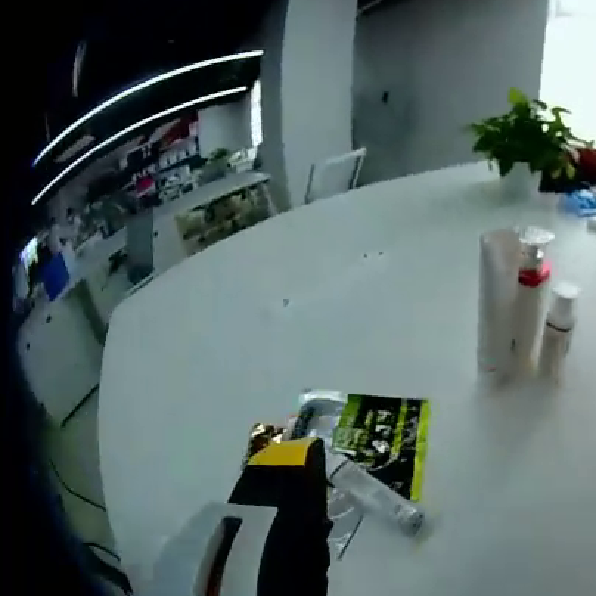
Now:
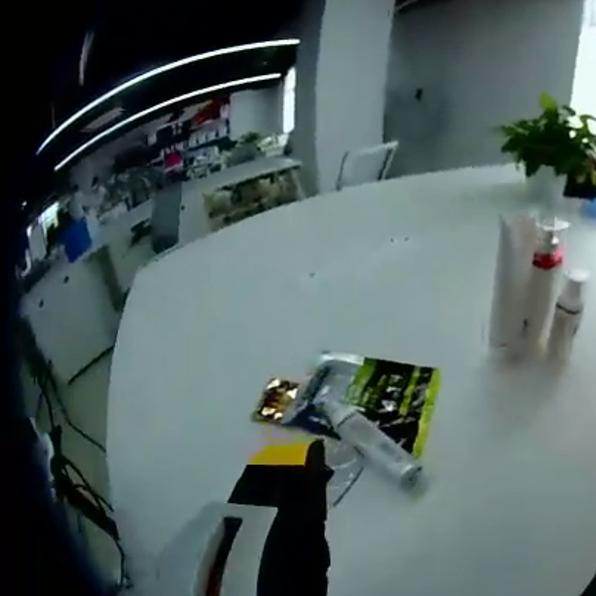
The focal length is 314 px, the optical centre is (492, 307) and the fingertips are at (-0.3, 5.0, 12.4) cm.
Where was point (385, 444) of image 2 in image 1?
[381, 492]
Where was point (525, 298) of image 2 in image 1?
[512, 317]
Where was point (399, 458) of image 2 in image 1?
[397, 505]
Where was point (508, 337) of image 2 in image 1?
[497, 360]
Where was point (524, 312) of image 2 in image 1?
[511, 331]
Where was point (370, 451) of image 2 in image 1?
[366, 500]
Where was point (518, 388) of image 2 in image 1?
[512, 414]
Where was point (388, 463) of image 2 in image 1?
[387, 511]
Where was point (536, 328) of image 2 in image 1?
[525, 347]
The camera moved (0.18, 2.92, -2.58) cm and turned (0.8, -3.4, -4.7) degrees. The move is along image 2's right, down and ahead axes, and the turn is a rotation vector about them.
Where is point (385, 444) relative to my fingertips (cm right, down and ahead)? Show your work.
In image 1: (381, 492)
Lens distortion: too large to triangulate
Depth by eye ≈ 23.7 cm
Right of the camera ≈ -9.1 cm
Down from the camera ≈ 11.6 cm
From the fingertips = (right, down, depth) - fingertips = (-9.1, 11.6, 23.7) - (-0.3, 5.0, 12.4) = (-8.8, 6.6, 11.3) cm
If I closed now, would that point be between the fingertips? no
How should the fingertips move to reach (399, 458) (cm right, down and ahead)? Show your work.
In image 1: (397, 505)
Lens distortion: too large to triangulate
Depth by eye ≈ 22.9 cm
Right of the camera ≈ -7.7 cm
Down from the camera ≈ 12.4 cm
From the fingertips = (right, down, depth) - fingertips = (-7.7, 12.4, 22.9) - (-0.3, 5.0, 12.4) = (-7.4, 7.4, 10.5) cm
If I closed now, would that point be between the fingertips? no
